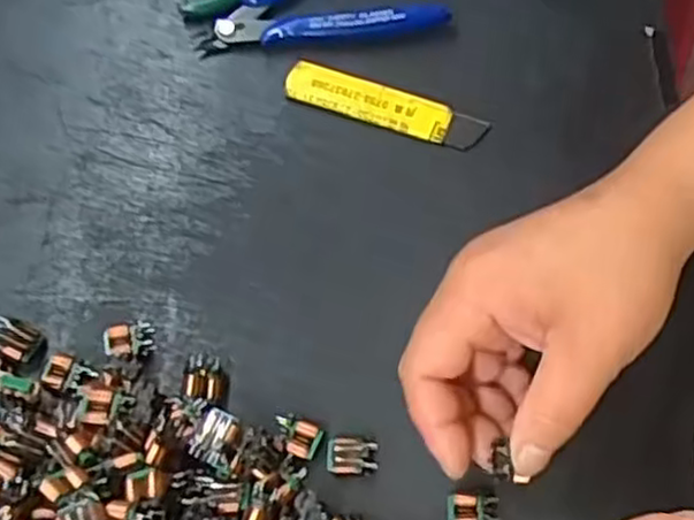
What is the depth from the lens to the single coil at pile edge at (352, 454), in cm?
32.4
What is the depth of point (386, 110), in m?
0.381
